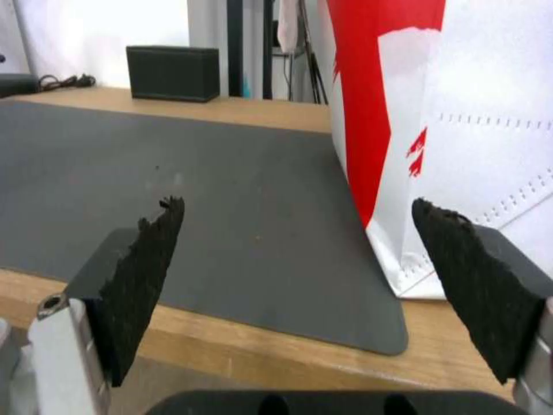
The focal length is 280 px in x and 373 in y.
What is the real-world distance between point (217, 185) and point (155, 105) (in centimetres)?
43.4

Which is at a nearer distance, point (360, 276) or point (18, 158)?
point (360, 276)

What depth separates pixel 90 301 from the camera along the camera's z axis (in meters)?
0.08

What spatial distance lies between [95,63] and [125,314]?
3.287 ft

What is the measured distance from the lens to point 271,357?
7.19 inches

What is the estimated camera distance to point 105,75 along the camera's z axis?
872mm

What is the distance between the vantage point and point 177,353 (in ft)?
0.65

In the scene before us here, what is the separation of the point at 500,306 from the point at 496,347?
10 millimetres

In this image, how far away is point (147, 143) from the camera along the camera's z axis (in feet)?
1.52

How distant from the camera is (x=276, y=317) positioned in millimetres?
202

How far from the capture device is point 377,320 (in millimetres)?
203

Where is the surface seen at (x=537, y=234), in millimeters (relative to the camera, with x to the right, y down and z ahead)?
(169, 14, 182)

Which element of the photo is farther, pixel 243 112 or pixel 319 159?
pixel 243 112

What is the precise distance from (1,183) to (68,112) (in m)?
0.31

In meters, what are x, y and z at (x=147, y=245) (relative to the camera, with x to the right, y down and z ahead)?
(-0.047, 0.011, 0.102)

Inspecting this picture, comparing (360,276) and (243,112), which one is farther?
(243,112)

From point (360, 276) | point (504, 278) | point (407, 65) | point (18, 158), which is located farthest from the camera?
point (18, 158)

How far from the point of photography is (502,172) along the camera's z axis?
17.3 cm

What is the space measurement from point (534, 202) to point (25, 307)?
1.175 ft

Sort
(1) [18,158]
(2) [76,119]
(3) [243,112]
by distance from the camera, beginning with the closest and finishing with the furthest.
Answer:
(1) [18,158] < (2) [76,119] < (3) [243,112]

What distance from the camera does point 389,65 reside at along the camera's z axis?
177mm

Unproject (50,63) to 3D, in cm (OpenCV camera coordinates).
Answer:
(-72.8, -34.3, 88.9)

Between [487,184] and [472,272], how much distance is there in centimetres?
10.7
